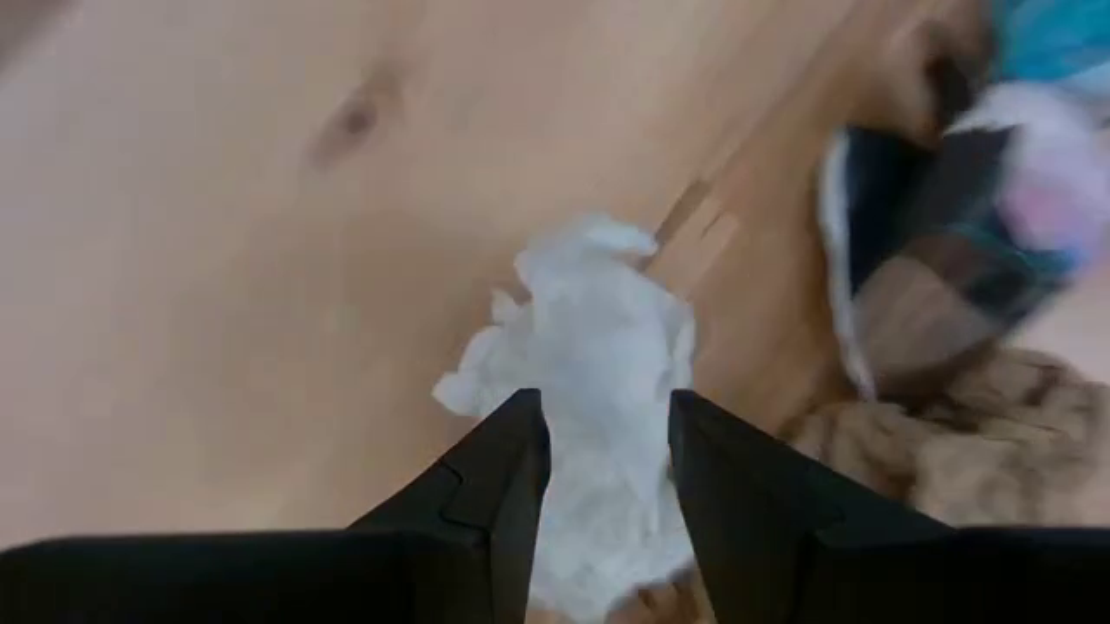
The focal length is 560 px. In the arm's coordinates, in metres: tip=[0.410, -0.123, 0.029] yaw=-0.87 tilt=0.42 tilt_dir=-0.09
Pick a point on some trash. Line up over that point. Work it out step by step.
Trash: at (592, 344)
Going straight down, the gripper lands at: (576, 396)
Gap right in the image ≈ 0.004 m
Gap up in the image ≈ 0.012 m
Image right, in the arm's axes = (cos(yaw), sin(yaw)) = (cos(-0.87), sin(-0.87)) = (0.645, -0.764)
Image up, in the arm's axes = (-sin(yaw), cos(yaw)) = (0.764, 0.645)
Move = gap right * image right + gap up * image up = 0.004 * (0.645, -0.764) + 0.012 * (0.764, 0.645) = (0.012, 0.005) m
Goal = tip + move = (0.410, -0.123) + (0.012, 0.005) = (0.422, -0.118) m
Length of the move = sqrt(0.012^2 + 0.005^2) = 0.013 m
Lined up before moving (within 0.02 m)? 0.013 < 0.02, so yes
